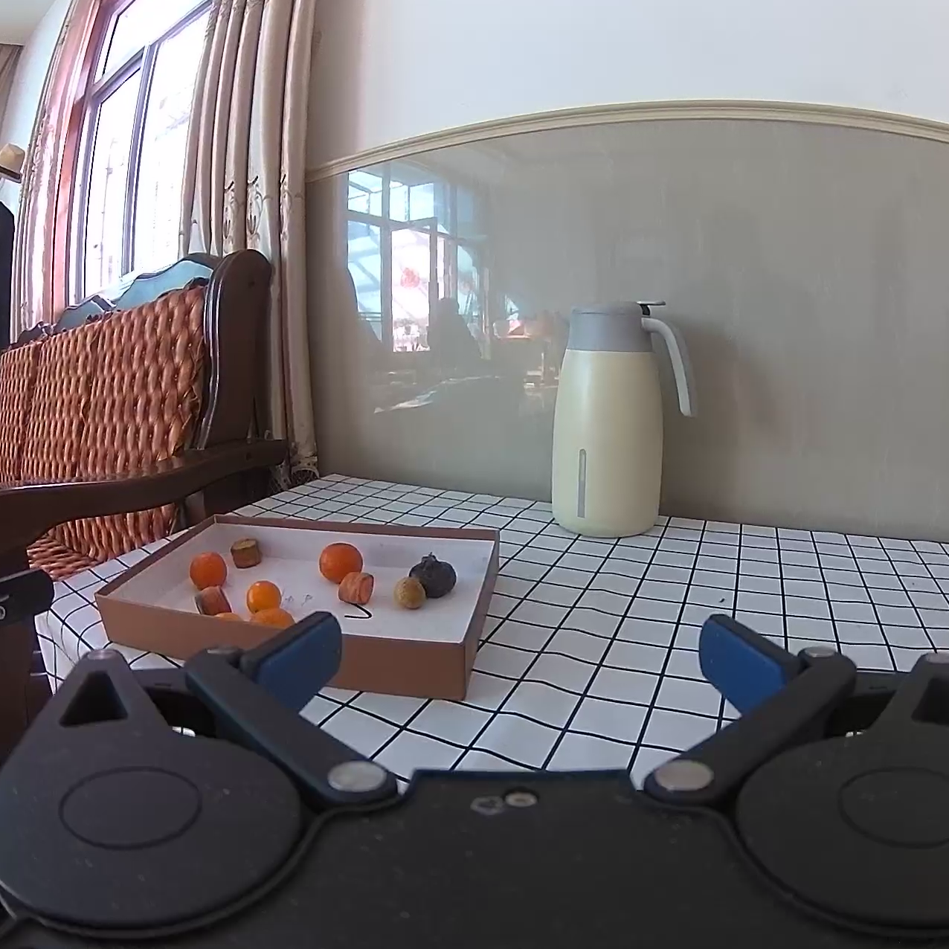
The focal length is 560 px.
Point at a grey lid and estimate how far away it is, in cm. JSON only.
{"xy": [595, 326], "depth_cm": 61.4}
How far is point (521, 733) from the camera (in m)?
0.331
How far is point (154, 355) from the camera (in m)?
0.859
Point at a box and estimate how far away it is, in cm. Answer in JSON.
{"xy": [422, 651], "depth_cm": 35.3}
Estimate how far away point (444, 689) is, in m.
0.361
